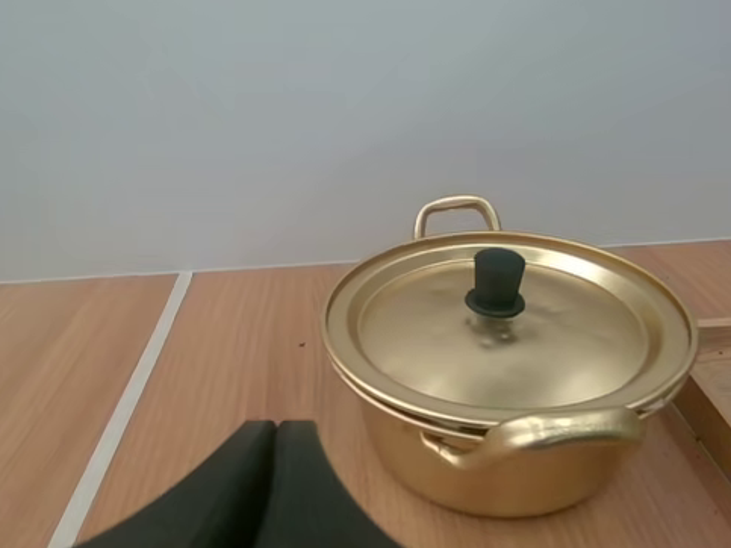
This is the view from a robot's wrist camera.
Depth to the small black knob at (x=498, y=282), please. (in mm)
269 mm
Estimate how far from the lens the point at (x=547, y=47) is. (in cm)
42.3 cm
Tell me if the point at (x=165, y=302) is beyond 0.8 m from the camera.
Nope
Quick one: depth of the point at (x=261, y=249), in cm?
49.3 cm
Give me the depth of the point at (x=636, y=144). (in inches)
18.1 in
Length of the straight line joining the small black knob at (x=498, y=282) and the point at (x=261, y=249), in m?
0.269 m
